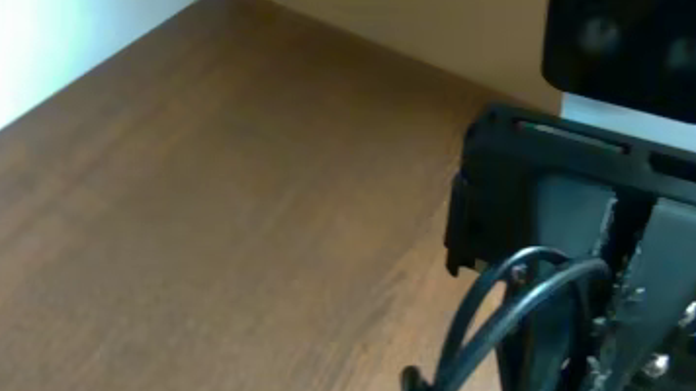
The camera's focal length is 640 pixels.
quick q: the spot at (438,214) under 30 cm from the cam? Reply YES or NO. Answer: NO
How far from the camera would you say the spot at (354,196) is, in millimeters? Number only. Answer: 659
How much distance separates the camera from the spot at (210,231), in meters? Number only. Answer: 0.589
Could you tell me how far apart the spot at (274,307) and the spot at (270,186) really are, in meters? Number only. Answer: 0.153
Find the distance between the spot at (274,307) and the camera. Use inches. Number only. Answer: 21.1
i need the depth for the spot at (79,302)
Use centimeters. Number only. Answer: 50.8
